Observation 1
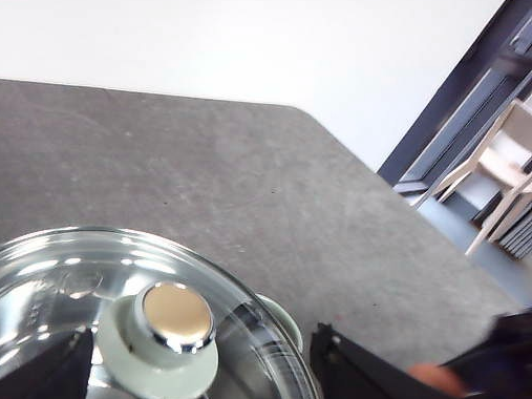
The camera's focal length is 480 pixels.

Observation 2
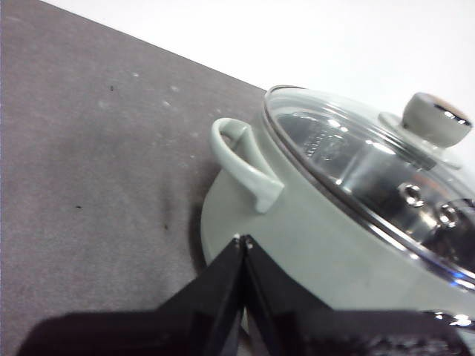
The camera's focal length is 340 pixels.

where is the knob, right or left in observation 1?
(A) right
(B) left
B
